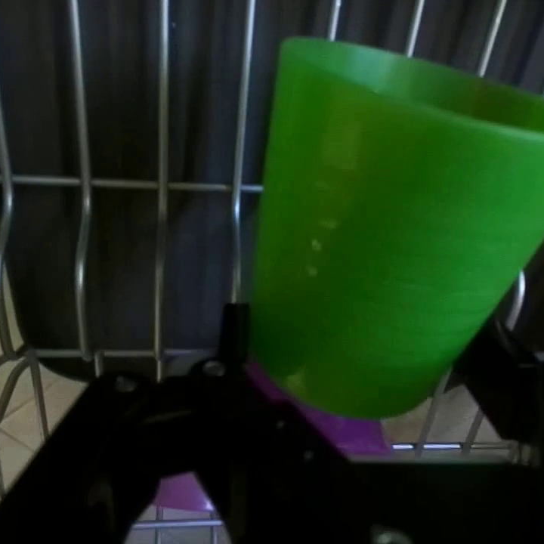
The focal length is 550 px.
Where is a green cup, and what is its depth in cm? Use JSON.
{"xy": [428, 163], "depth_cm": 9.7}
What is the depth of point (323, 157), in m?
0.11
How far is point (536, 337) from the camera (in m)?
0.29
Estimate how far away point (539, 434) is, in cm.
9.4
